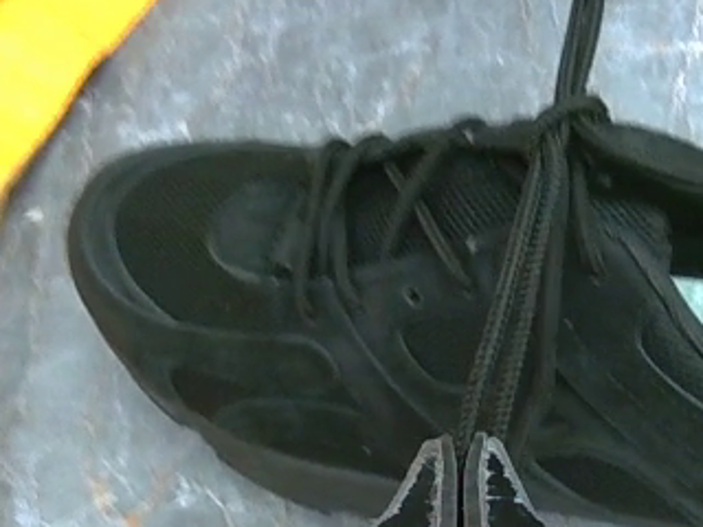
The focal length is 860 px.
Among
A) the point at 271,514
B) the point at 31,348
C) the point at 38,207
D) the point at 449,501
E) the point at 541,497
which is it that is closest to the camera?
the point at 449,501

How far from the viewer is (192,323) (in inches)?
9.58

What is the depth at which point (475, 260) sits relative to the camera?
194 millimetres

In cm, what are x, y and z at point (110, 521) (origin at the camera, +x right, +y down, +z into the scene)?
(-7.7, 8.4, 28.3)

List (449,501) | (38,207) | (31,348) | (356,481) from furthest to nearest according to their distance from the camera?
1. (38,207)
2. (31,348)
3. (356,481)
4. (449,501)

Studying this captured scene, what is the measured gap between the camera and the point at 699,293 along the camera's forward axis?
0.763 ft

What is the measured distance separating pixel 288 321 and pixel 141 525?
0.335 ft

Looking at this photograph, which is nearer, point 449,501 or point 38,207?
point 449,501

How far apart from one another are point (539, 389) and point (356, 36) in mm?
211

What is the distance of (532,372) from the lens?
182mm

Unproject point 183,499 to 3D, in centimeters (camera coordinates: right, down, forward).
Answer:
(-5.4, 7.6, 28.2)

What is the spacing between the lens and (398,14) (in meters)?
0.358

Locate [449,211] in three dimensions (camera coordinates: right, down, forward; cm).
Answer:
(2.3, -1.2, 20.1)

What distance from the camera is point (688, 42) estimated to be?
32.6 centimetres

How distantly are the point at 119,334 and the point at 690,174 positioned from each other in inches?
6.45

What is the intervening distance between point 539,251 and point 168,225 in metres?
0.118

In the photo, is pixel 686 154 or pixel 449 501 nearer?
pixel 449 501

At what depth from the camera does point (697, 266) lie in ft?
0.744

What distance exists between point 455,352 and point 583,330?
0.109 ft

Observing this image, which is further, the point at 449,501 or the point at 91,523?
the point at 91,523

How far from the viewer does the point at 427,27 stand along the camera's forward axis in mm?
352

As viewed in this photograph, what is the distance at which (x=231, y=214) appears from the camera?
0.239 m
